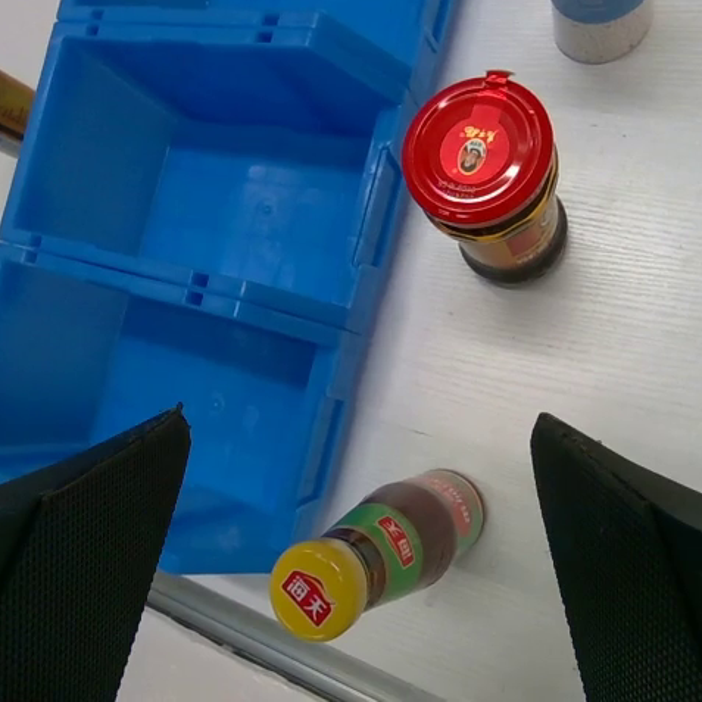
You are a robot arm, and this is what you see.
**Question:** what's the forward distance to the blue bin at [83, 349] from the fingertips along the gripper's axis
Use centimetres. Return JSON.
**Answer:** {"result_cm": 20.4}

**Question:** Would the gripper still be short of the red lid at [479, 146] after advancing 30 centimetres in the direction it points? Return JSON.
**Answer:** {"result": false}

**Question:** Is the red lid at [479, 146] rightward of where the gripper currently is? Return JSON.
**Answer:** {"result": true}

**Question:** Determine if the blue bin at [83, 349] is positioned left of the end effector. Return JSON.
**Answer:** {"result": true}

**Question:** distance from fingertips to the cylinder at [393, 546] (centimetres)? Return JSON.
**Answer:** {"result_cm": 9.8}

